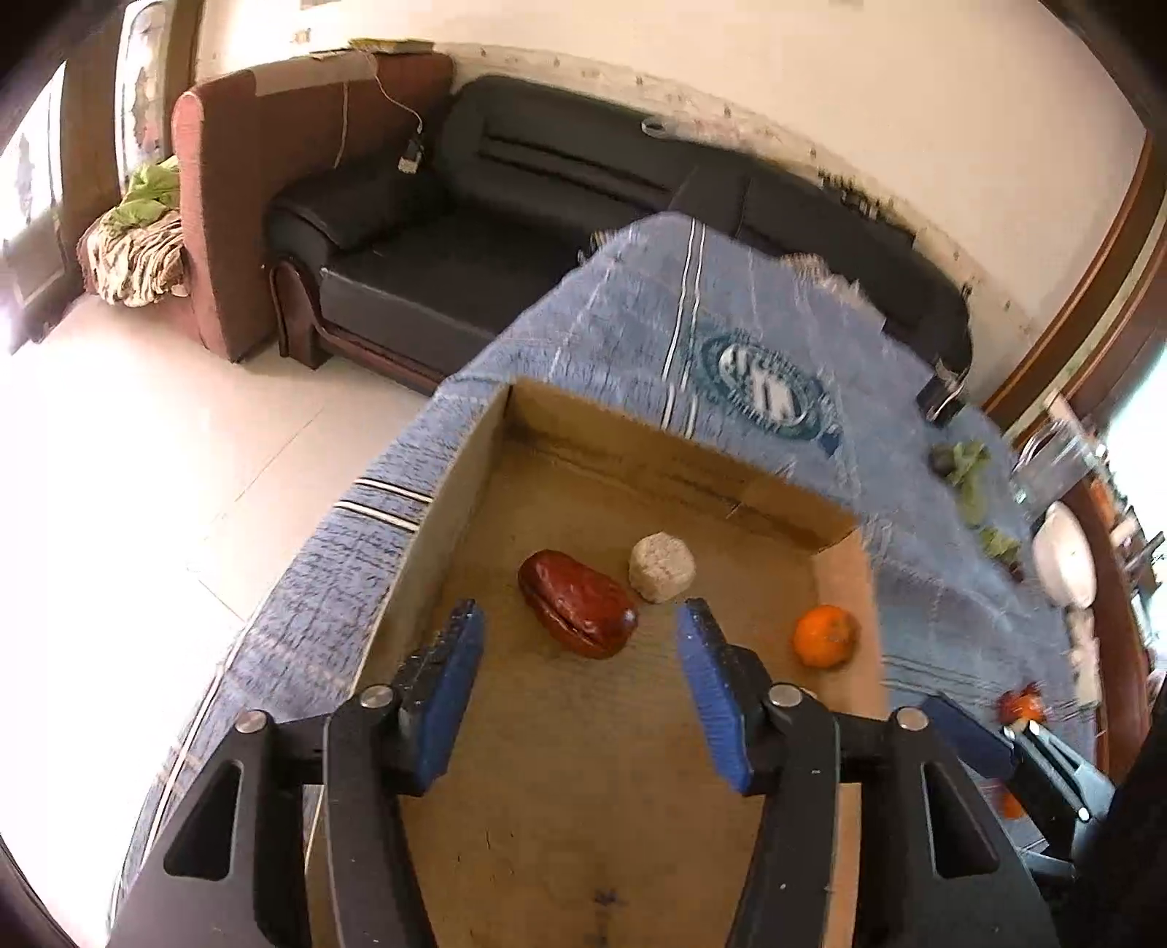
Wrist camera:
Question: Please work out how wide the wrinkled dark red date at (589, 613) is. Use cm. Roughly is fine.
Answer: 3cm

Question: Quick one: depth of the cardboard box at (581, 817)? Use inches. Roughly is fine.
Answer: 5in

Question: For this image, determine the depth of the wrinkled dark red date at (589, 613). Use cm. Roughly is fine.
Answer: 15cm

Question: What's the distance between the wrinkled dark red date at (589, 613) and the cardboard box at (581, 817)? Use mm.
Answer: 79mm

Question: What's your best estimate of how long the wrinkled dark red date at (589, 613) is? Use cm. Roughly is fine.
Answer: 5cm

